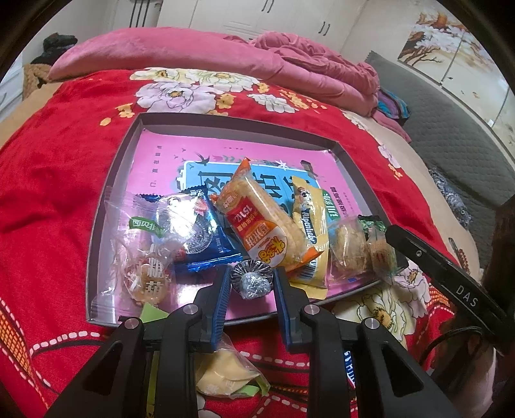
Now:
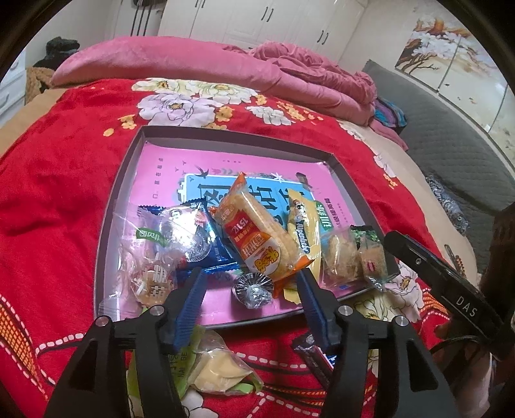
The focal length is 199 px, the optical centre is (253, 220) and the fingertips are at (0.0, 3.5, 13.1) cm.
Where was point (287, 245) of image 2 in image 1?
[293, 234]
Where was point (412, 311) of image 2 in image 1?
[418, 305]
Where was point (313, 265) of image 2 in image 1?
[321, 256]
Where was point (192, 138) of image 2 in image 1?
[193, 124]
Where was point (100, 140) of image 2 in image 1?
[96, 131]
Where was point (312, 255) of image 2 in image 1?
[319, 245]
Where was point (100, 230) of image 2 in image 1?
[93, 222]
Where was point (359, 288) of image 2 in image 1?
[367, 281]
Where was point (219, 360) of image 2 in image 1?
[224, 361]
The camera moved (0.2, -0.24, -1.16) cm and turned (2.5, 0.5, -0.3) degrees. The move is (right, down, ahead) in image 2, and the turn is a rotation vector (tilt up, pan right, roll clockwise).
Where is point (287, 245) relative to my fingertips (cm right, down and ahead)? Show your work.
Match in image 1: (293, 234)
Lens distortion: small
Corrected for the turn = (293, 234) rotated by (-2.5, -0.5, 0.3) degrees = (291, 243)
Disparity in x = 291 - 287 = 4 px, too small to triangulate
Depth ~ 15.3 cm
Right of the camera = (x - centre x) * depth / focal length = (287 - 253) * 15.3 / 199 = 2.6 cm
Down from the camera = (y - centre y) * depth / focal length = (245 - 220) * 15.3 / 199 = 1.9 cm
Offset = (right, down, depth) - fingertips = (2.6, 1.9, 15.3) - (0.0, 3.5, 13.1) = (2.6, -1.6, 2.2) cm
Between the fingers? no
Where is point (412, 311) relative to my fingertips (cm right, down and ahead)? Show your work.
Match in image 1: (418, 305)
Lens distortion: too large to triangulate
Depth ~ 18.6 cm
Right of the camera ~ 21.7 cm
Down from the camera ~ 12.5 cm
Offset = (right, down, depth) - fingertips = (21.7, 12.5, 18.6) - (0.0, 3.5, 13.1) = (21.7, 9.0, 5.5) cm
Between the fingers? no
